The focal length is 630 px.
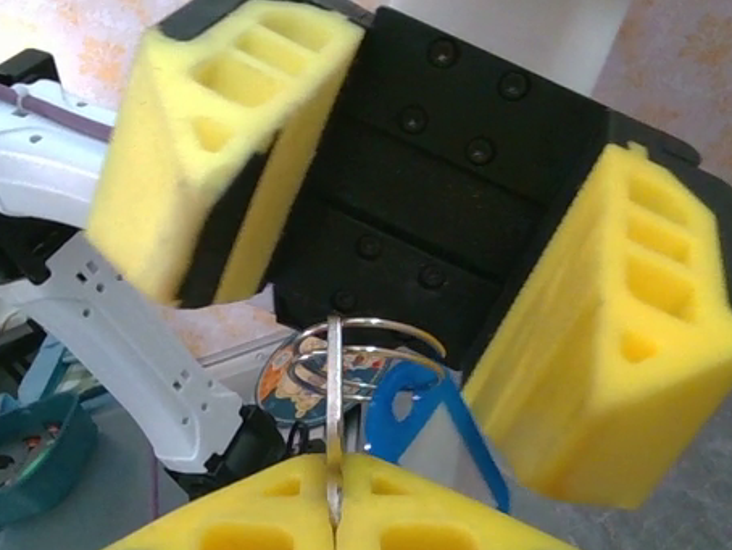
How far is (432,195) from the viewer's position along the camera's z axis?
5.56 inches

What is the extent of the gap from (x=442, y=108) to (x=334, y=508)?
0.088 meters

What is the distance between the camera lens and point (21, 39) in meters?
0.643

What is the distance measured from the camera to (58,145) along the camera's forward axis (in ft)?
0.983

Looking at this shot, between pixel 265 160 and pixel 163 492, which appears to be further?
pixel 163 492

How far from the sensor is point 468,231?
143 mm

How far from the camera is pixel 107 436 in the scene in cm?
84.0

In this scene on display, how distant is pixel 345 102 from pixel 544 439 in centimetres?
8.7

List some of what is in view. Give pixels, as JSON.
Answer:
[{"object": "blue key", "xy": [389, 428]}, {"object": "ring", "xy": [376, 341]}]

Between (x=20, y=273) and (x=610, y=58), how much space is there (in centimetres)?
56.5

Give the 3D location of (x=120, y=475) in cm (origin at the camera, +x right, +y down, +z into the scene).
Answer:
(-29.9, 24.2, 75.9)

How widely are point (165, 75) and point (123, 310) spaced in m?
0.369

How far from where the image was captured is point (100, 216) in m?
0.090

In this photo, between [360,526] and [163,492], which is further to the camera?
[163,492]

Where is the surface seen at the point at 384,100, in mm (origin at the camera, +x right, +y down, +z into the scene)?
(4, -38, 135)

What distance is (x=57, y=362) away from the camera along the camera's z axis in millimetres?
1041

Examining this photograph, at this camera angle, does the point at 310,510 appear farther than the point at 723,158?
No

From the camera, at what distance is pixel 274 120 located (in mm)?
83
